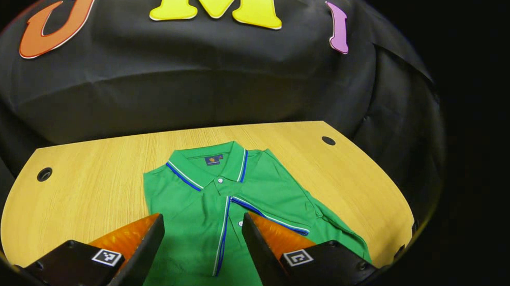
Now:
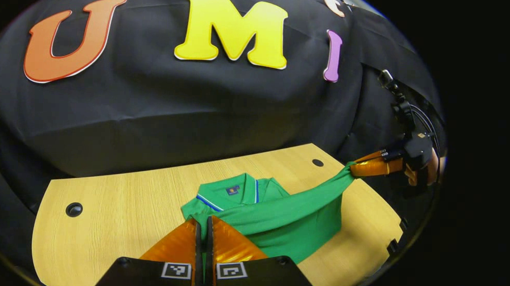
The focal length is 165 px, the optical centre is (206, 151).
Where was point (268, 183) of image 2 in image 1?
[261, 154]
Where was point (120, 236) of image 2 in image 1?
[72, 201]
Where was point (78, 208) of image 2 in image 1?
[48, 173]
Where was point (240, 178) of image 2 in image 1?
[226, 147]
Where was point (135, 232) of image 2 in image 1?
[88, 198]
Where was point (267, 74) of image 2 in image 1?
[258, 33]
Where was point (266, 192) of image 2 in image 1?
[256, 166]
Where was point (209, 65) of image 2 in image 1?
[188, 23]
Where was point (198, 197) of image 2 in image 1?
[167, 164]
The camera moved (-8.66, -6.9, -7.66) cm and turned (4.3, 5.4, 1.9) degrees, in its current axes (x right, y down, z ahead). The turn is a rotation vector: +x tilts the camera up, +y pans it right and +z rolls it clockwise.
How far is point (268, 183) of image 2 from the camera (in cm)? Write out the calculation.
Match in image 1: (261, 154)
Lens distortion: too large to triangulate
Depth by eye: about 43.3 cm
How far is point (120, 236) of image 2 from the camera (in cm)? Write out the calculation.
Match in image 1: (72, 201)
Lens distortion: too large to triangulate
Depth by eye: about 26.8 cm
